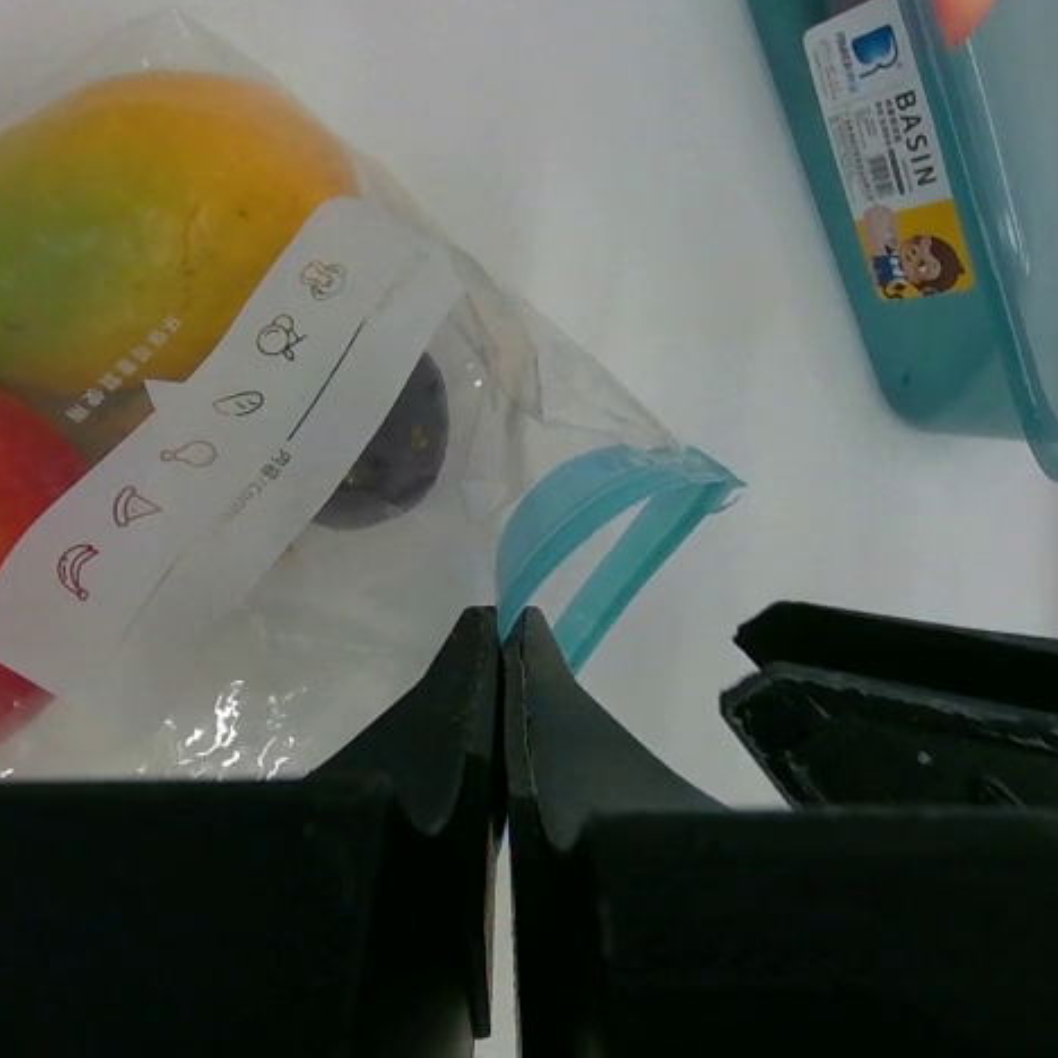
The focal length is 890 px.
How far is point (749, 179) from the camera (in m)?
0.39
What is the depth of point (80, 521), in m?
0.16
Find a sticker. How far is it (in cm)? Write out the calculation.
Position in the image: (862, 57)
Edges: (840, 166), (940, 138)
Apparent size = sqrt((940 - 840)**2 + (166 - 138)**2) = 104 px
True size ~ 4.4 cm
Distance from the camera = focal length * true size / apparent size = 890 * 4.4 / 104 = 37.7 cm
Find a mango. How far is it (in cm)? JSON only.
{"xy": [73, 256], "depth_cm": 17.6}
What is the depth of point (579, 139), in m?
0.33
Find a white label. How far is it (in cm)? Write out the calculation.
Position in the image: (245, 448)
Edges: (151, 400), (304, 523)
Apparent size = sqrt((304 - 151)**2 + (523 - 400)**2) = 196 px
True size ~ 3.8 cm
Distance from the camera = focal length * true size / apparent size = 890 * 3.8 / 196 = 17.3 cm
